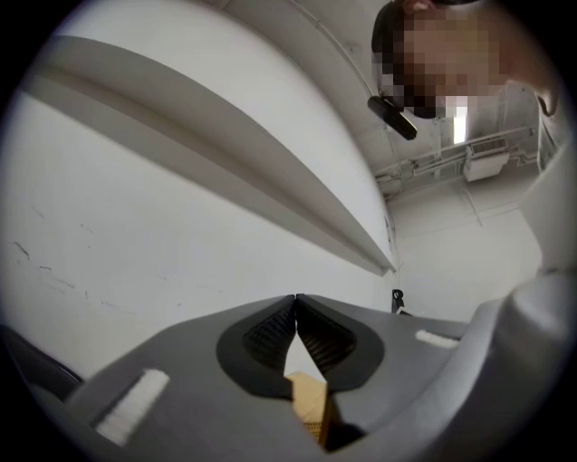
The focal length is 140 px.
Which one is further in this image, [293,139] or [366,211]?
[366,211]

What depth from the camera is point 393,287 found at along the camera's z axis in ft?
6.102

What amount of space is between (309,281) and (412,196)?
3.259 metres

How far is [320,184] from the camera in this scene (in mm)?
484

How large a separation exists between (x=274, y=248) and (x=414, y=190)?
346.0 centimetres

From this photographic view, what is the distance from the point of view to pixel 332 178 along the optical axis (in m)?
0.559

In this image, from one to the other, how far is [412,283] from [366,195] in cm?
213.4

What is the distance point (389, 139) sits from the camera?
148.2cm

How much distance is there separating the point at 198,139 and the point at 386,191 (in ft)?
10.722

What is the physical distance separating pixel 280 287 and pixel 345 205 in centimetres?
45.3

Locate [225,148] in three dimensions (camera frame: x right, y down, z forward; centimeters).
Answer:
(-20.4, -27.0, 38.1)

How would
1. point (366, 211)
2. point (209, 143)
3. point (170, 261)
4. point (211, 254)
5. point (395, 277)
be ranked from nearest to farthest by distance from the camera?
point (170, 261) < point (211, 254) < point (209, 143) < point (366, 211) < point (395, 277)

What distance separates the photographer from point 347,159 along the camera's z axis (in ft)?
2.889

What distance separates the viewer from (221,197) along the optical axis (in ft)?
1.227

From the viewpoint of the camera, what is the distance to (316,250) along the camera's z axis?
66.1 cm

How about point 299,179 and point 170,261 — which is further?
point 299,179

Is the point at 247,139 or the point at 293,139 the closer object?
the point at 247,139

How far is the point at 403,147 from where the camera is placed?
165.7cm

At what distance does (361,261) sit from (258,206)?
42.69 inches

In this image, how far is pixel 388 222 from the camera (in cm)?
207.8

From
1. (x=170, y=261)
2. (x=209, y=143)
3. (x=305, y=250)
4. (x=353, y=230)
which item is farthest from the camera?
(x=353, y=230)

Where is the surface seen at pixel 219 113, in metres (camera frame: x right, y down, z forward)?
(-0.182, -0.308, 0.269)

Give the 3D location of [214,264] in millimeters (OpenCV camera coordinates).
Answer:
(-191, 88, 321)
